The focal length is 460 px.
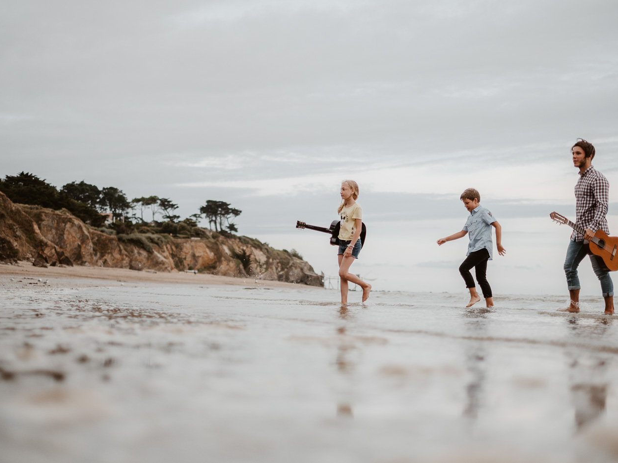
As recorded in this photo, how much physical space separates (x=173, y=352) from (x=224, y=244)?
40230 millimetres

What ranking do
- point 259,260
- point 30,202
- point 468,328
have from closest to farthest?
point 468,328, point 30,202, point 259,260

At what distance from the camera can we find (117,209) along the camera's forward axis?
185ft

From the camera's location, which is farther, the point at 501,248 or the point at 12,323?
the point at 501,248

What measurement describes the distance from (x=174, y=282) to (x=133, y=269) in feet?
31.0

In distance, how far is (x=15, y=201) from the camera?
30168 mm

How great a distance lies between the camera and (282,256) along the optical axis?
4834 cm

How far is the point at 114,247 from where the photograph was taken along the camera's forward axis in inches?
1097

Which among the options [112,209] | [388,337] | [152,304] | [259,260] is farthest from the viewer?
[112,209]

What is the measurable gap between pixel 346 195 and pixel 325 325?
14.3 feet

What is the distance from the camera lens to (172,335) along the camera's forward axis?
6.95ft

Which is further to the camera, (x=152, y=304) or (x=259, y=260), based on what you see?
(x=259, y=260)

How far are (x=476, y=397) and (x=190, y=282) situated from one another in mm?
21609

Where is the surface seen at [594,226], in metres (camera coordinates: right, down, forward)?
(3.47, -0.06, 5.44)

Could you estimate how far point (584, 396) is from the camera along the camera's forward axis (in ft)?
3.79

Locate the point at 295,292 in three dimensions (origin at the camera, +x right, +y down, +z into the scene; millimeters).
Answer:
(-464, 2078, 15534)

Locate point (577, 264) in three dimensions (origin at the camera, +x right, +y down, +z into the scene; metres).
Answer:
(3.40, 0.42, 5.66)

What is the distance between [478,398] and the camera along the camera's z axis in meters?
1.12

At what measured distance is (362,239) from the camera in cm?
732

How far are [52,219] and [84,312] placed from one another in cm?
2433

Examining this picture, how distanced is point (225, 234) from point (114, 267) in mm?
18428

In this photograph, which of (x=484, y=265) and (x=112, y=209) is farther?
(x=112, y=209)

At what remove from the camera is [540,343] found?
7.31 ft
